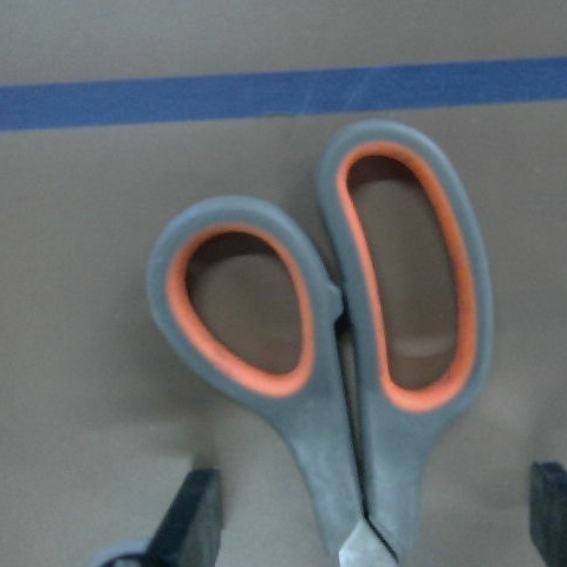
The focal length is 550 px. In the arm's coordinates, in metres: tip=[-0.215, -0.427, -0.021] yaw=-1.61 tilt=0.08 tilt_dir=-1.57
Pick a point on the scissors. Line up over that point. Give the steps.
Scissors: pixel (366, 513)
Going straight down, the gripper lands at: (371, 482)
Gap right in the picture ≈ -0.005 m
Gap up in the picture ≈ 0.003 m
Picture right, in the arm's axes = (cos(yaw), sin(yaw)) = (cos(-1.61), sin(-1.61)) = (-0.039, -0.999)
Picture up, in the arm's axes = (-sin(yaw), cos(yaw)) = (0.999, -0.039)
Move = gap right × picture right + gap up × picture up = -0.005 × (-0.039, -0.999) + 0.003 × (0.999, -0.039) = (0.003, 0.005) m
New position = tip + move = (-0.215, -0.427) + (0.003, 0.005) = (-0.212, -0.422) m
Distance to move = √(0.003² + 0.005²) = 0.006 m
Lined up already (within 0.02 m)? 0.006 < 0.02, so yes
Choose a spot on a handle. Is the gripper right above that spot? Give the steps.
Handle: pixel (403, 419)
Going straight down, the gripper lands at: (371, 482)
Gap right in the picture ≈ 0.004 m
Gap up in the picture ≈ 0.028 m
Picture right, in the arm's axes = (cos(yaw), sin(yaw)) = (cos(-1.61), sin(-1.61)) = (-0.039, -0.999)
Picture up, in the arm's axes = (-sin(yaw), cos(yaw)) = (0.999, -0.039)
Move = gap right × picture right + gap up × picture up = 0.004 × (-0.039, -0.999) + 0.028 × (0.999, -0.039) = (0.028, -0.005) m
New position = tip + move = (-0.215, -0.427) + (0.028, -0.005) = (-0.187, -0.432) m
Distance to move = √(0.028² + (-0.005)²) = 0.028 m
Lined up (within 0.02 m)? 0.028 ≥ 0.02, so no
